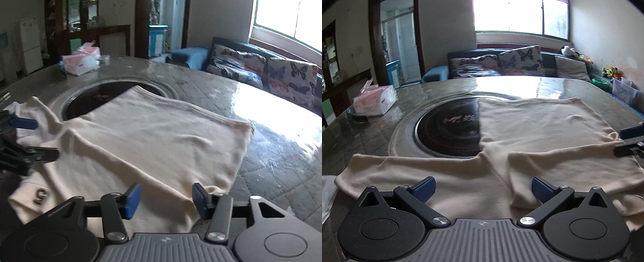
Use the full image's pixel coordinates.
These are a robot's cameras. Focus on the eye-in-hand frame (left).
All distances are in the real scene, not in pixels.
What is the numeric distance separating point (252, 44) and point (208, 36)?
1.976ft

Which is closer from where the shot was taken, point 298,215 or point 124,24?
point 298,215

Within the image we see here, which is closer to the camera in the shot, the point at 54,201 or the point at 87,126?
the point at 54,201

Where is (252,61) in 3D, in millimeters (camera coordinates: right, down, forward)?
(946, -748, 1507)

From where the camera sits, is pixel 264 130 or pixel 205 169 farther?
pixel 264 130

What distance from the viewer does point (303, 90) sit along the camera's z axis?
1.279 meters

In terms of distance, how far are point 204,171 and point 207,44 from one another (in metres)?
2.054

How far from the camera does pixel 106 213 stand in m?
0.070

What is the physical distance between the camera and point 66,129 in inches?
10.22

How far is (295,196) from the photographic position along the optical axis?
0.573ft

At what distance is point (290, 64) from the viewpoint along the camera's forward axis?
129.0 cm

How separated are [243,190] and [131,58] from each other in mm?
671

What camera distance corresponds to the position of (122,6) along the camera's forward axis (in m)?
2.056

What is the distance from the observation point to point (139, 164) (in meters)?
0.218

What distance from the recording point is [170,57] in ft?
4.443

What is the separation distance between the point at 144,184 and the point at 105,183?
0.160 feet

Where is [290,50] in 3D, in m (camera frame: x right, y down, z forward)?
(1.814, -1.202, 1.715)

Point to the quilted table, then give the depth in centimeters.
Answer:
(292, 170), 21.5 centimeters
